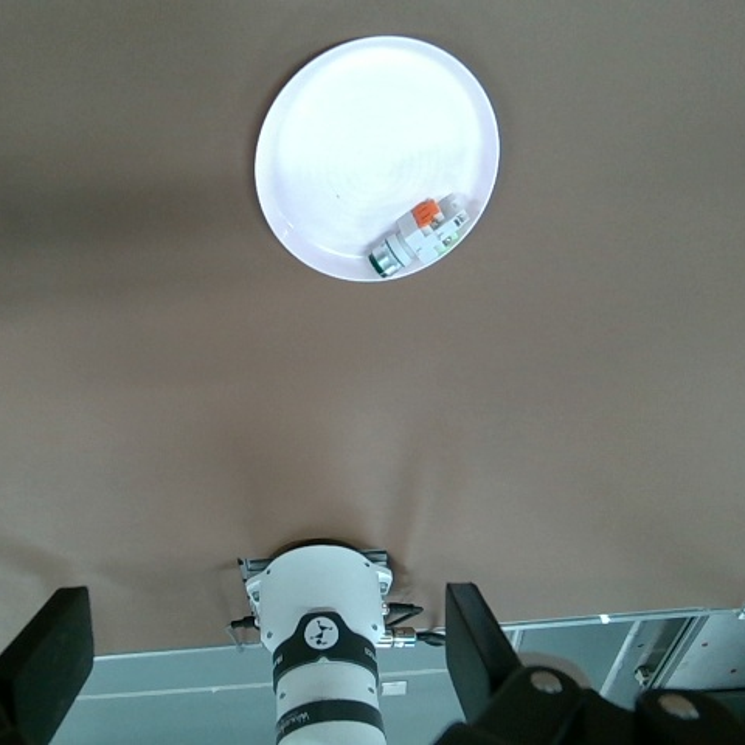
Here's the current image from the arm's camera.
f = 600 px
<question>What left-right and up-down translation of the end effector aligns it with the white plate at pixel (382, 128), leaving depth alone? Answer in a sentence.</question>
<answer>Adjust 70 mm right and 211 mm up.</answer>
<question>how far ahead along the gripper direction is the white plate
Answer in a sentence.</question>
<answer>It's 312 mm.</answer>
